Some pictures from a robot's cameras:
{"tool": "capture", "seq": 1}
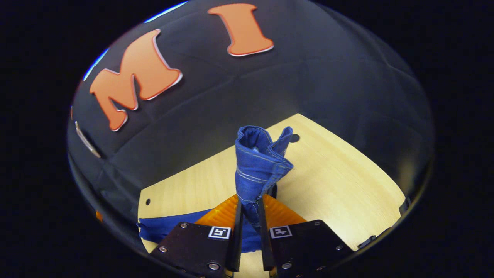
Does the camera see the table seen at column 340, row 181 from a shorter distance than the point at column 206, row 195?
Yep.
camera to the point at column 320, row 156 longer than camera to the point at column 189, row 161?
Nope.
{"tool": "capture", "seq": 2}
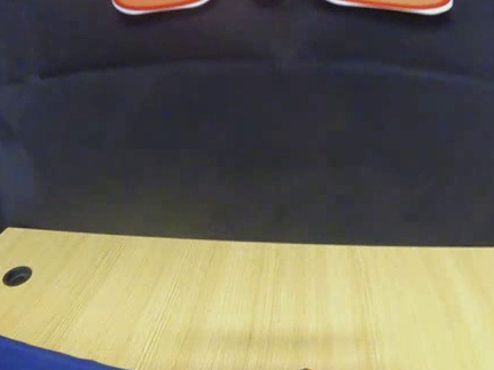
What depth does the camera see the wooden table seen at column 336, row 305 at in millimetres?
About 395 millimetres.
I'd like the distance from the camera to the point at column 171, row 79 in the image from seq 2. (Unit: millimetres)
409 millimetres from the camera.
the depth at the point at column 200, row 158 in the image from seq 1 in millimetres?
573 millimetres.
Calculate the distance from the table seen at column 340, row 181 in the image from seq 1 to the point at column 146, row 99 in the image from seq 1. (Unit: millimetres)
Best guess: 708 millimetres.
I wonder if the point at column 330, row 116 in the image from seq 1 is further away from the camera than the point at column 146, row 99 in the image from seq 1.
Yep.
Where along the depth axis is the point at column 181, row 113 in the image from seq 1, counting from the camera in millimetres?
It's roughly 423 millimetres from the lens.
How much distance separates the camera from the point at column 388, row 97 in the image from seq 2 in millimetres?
Looks like 385 millimetres.
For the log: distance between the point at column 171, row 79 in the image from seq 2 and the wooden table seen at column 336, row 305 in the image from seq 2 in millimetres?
Approximately 350 millimetres.
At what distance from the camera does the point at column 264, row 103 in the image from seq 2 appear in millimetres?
The camera is 413 millimetres from the point at column 264, row 103 in the image from seq 2.
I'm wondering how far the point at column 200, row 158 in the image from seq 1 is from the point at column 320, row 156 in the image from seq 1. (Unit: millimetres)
Around 516 millimetres.
